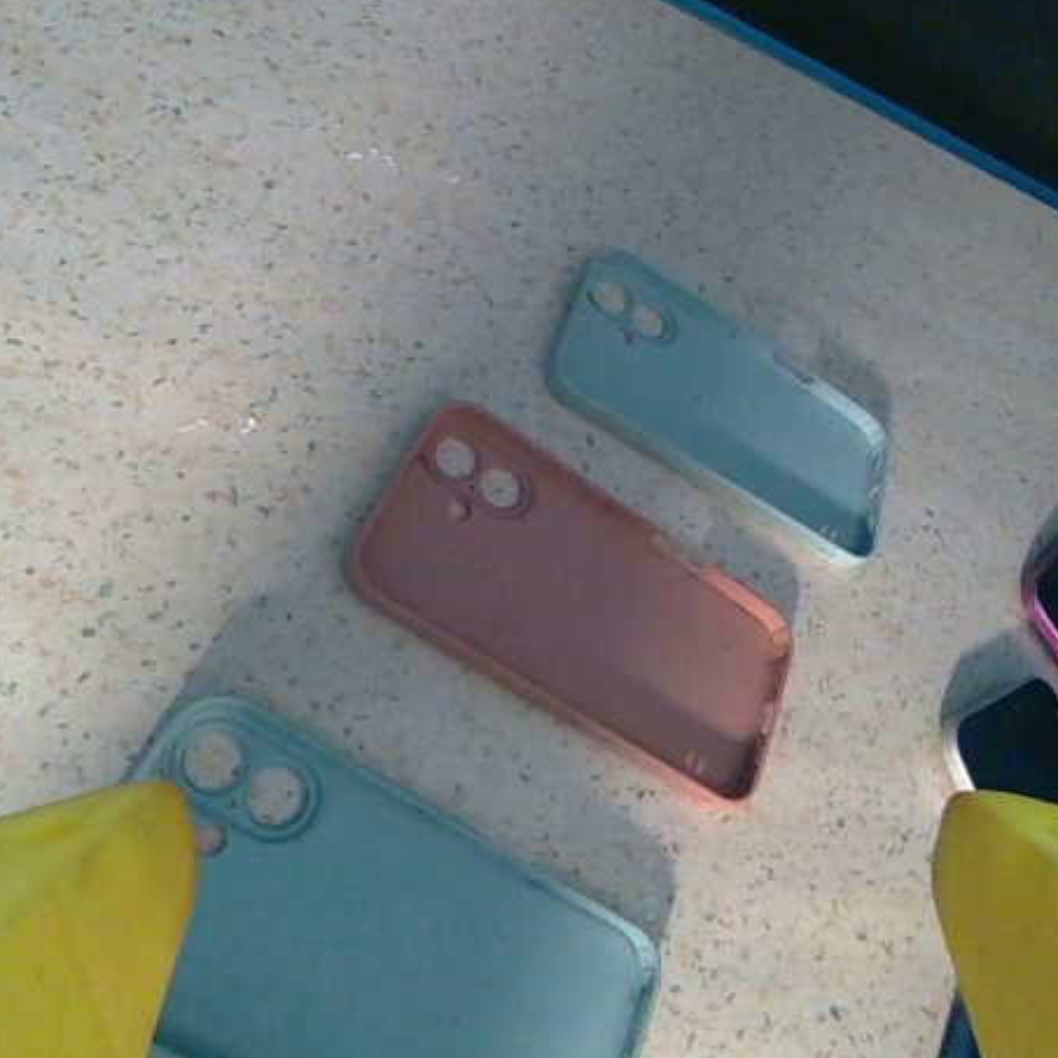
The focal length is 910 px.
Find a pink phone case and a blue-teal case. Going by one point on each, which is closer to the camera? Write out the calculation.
Pink phone case: pixel (552, 589), depth: about 29.1 cm
Blue-teal case: pixel (650, 365), depth: about 34.7 cm
Depths: 29.1 < 34.7
Answer: pink phone case
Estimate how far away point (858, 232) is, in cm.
45.4
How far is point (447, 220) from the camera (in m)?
0.333
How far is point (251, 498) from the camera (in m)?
0.259
